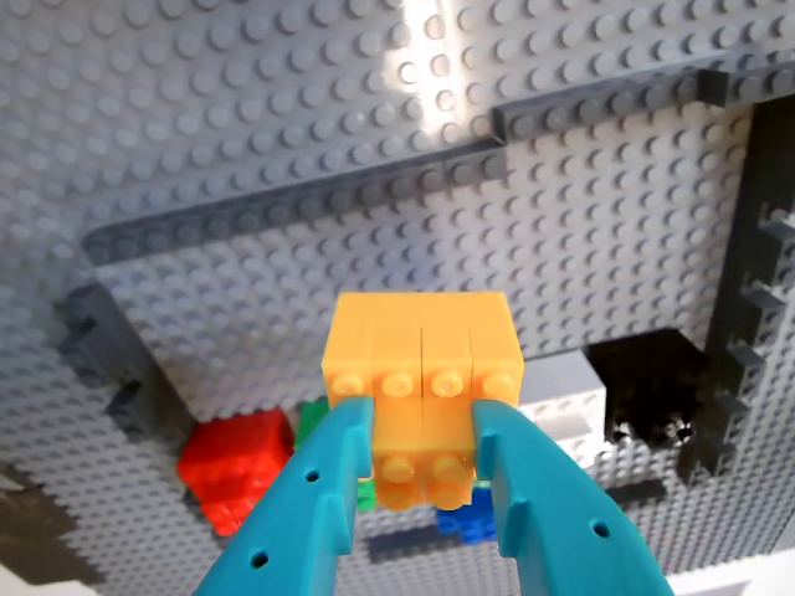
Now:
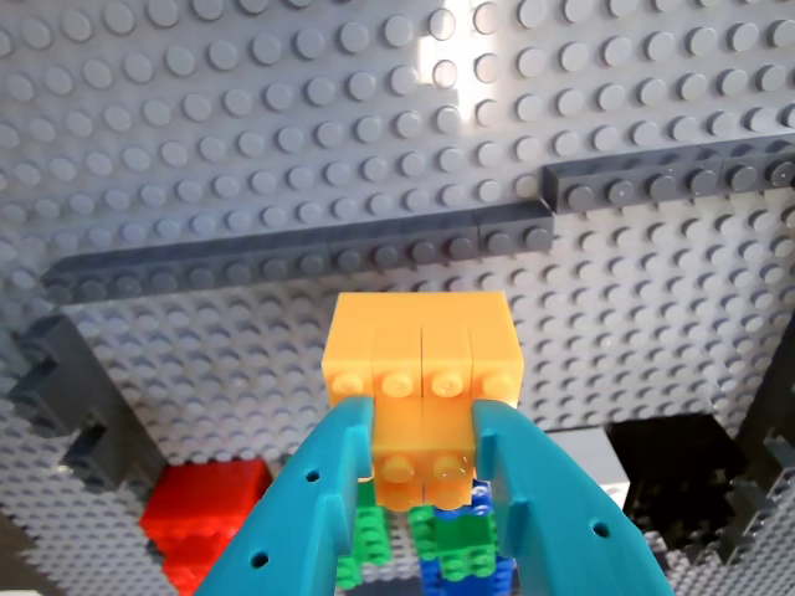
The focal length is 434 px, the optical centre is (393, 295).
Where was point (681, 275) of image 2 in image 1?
[624, 195]
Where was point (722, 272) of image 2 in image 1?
[660, 189]
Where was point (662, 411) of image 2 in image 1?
[631, 329]
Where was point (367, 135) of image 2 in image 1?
[343, 94]
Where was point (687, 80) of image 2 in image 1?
[598, 21]
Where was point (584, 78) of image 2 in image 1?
[514, 28]
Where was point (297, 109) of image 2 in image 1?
[284, 77]
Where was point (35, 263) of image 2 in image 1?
[73, 234]
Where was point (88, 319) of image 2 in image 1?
[120, 284]
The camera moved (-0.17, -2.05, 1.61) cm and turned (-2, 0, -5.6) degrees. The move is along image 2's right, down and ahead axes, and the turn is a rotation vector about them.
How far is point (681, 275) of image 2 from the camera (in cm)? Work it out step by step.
In image 1: (624, 195)
Lens distortion: small
With the camera's turn undone = (624, 195) rotated by (2, 0, 5.6) degrees = (635, 202)
Shift in y = 202 - 275 = -73 px
Pixels from centre = 202 - 295 = -93 px
Depth = (focal length · move down - pixels from centre · move ahead) / shift = (434 · (-2.05) - (-93) · 1.61) / (-73) = (-889.7 - (-149.73)) / (-73) = -739.97 / (-73) = 10.1 cm
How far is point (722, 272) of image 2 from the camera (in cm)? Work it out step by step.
In image 1: (660, 189)
Lens distortion: small
With the camera's turn undone = (660, 189) rotated by (2, 0, 5.6) degrees = (672, 200)
Shift in y = 200 - 272 = -72 px
Pixels from centre = 200 - 295 = -95 px
Depth = (focal length · move down - pixels from centre · move ahead) / shift = (434 · (-2.05) - (-95) · 1.61) / (-72) = (-889.7 - (-152.95)) / (-72) = -736.75 / (-72) = 10.2 cm
